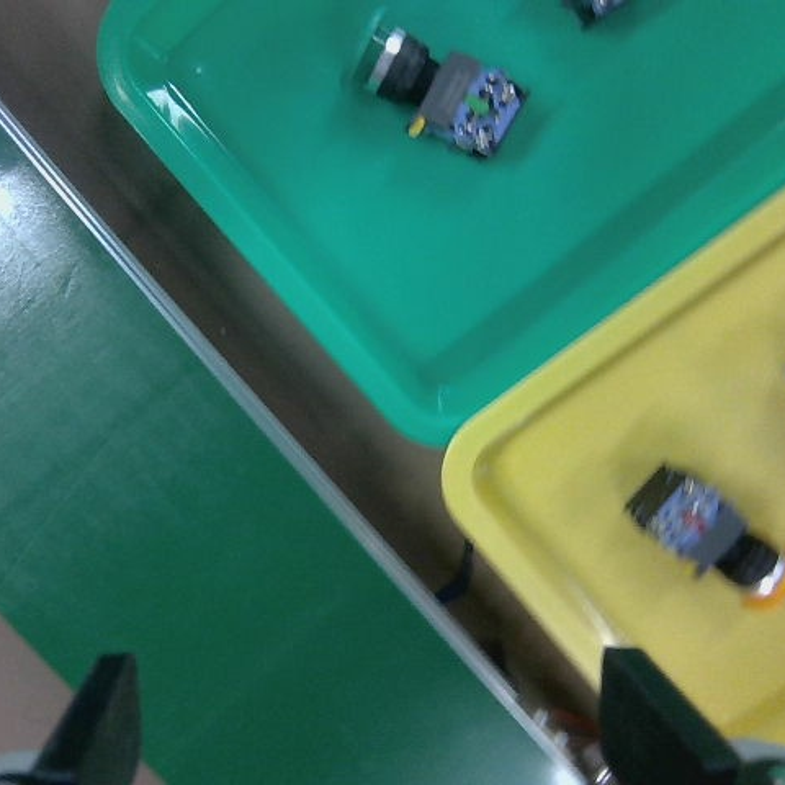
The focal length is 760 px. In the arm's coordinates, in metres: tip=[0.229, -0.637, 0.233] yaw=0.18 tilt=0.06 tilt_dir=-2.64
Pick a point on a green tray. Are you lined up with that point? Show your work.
Green tray: pixel (439, 269)
Where the gripper would land: (358, 455)
Gap right in the image ≈ 0.040 m
Gap up in the image ≈ 0.093 m
Image right, in the arm's axes = (cos(yaw), sin(yaw)) = (cos(0.18), sin(0.18)) = (0.984, 0.179)
Image up, in the arm's axes = (-sin(yaw), cos(yaw)) = (-0.179, 0.984)
Move = gap right × image right + gap up × image up = 0.040 × (0.984, 0.179) + 0.093 × (-0.179, 0.984) = (0.023, 0.099) m
Target = tip + move = (0.229, -0.637) + (0.023, 0.099) = (0.252, -0.538) m
Length of the move = √(0.023² + 0.099²) = 0.102 m
Lined up (within 0.02 m)? 0.102 ≥ 0.02, so no
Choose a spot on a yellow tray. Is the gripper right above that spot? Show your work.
Yellow tray: pixel (682, 383)
Where the gripper would land: (358, 455)
Gap right in the image ≈ 0.160 m
Gap up in the image ≈ 0.035 m
Image right, in the arm's axes = (cos(yaw), sin(yaw)) = (cos(0.18), sin(0.18)) = (0.984, 0.179)
Image up, in the arm's axes = (-sin(yaw), cos(yaw)) = (-0.179, 0.984)
Move = gap right × image right + gap up × image up = 0.160 × (0.984, 0.179) + 0.035 × (-0.179, 0.984) = (0.151, 0.063) m
Target = tip + move = (0.229, -0.637) + (0.151, 0.063) = (0.380, -0.574) m
Length of the move = √(0.151² + 0.063²) = 0.164 m
Lined up (within 0.02 m)? 0.164 ≥ 0.02, so no
